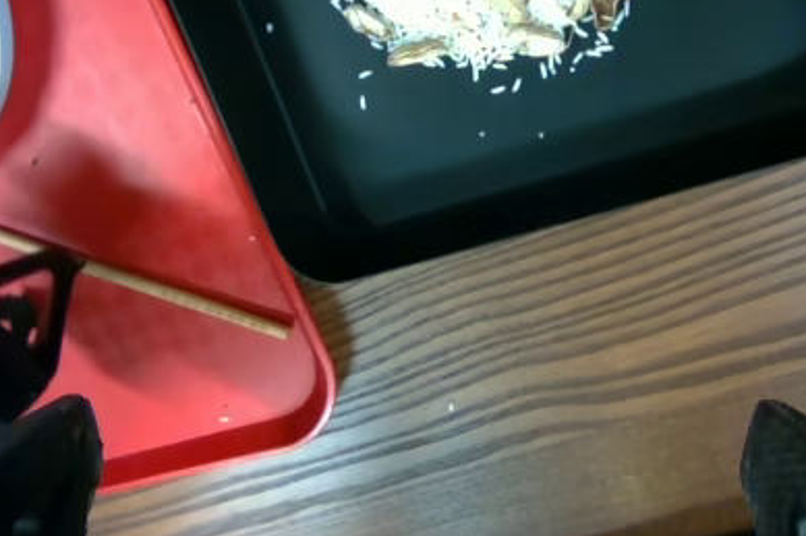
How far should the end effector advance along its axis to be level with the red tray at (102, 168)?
24.4 cm
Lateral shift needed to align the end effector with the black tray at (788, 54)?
right: 14.8 cm
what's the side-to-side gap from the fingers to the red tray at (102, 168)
left: 16.5 cm
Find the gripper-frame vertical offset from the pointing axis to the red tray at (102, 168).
down: 6.5 cm
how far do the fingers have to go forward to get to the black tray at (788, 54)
19.8 cm
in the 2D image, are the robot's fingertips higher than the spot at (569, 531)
yes
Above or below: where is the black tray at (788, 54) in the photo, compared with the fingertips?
above
